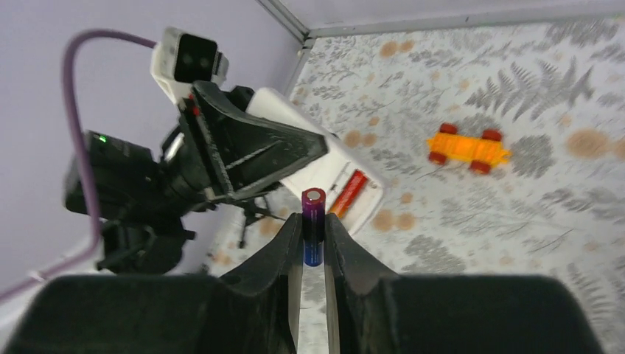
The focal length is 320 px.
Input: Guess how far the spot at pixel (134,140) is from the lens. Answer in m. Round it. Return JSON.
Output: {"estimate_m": 0.68}
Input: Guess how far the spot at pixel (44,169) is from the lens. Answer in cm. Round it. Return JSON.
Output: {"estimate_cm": 59}
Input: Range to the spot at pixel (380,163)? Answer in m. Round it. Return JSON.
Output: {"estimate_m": 0.57}
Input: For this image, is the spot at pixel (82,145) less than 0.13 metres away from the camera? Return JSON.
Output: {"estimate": false}
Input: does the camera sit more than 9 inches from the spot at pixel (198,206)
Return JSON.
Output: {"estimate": true}
